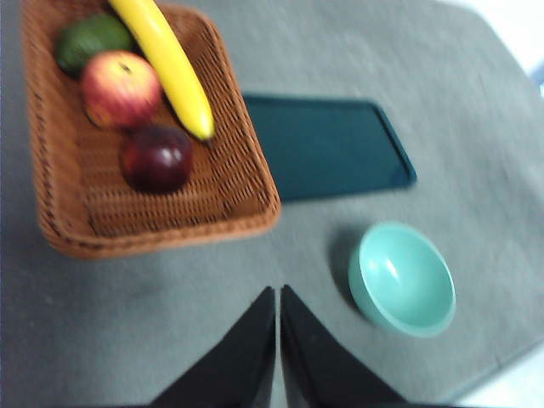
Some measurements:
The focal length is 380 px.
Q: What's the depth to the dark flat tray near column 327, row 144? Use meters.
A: 0.528
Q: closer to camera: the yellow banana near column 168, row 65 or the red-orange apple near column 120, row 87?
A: red-orange apple
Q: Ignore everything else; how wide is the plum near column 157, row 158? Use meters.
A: 0.061
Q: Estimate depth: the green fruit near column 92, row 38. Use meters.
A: 0.372
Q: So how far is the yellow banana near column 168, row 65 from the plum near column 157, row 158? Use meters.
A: 0.123
